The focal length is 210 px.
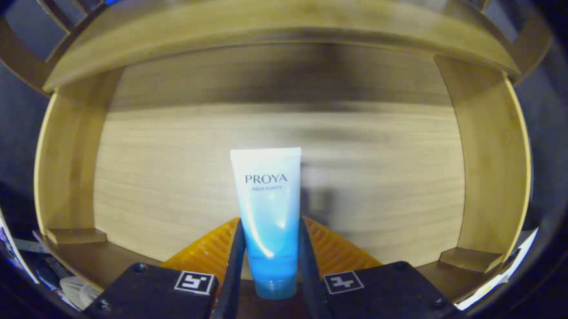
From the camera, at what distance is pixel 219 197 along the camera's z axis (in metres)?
0.186

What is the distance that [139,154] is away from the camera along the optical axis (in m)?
0.199

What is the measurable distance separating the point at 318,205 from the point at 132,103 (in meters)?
0.269

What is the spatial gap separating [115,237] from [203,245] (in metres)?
0.194

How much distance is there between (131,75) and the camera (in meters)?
0.223

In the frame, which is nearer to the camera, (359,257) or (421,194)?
(359,257)

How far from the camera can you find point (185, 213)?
184 mm

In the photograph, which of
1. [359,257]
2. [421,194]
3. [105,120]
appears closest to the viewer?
[359,257]

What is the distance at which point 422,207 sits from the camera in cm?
17.0

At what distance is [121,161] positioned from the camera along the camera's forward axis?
199 millimetres

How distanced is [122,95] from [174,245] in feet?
0.795

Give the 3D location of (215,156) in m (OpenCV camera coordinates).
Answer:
(-0.066, -0.003, 0.194)

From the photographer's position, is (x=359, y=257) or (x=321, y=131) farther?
(x=321, y=131)

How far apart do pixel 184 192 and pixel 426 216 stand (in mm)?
246

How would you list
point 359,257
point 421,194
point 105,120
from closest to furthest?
point 359,257 < point 421,194 < point 105,120

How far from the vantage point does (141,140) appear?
7.96 inches

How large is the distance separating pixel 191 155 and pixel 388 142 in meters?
0.197

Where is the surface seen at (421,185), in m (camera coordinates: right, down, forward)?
(0.139, 0.034, 0.175)

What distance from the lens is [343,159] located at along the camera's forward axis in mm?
186

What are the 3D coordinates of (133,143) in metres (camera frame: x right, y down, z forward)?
(-0.181, -0.017, 0.202)

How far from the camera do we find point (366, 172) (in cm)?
18.3

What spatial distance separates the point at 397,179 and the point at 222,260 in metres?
0.168
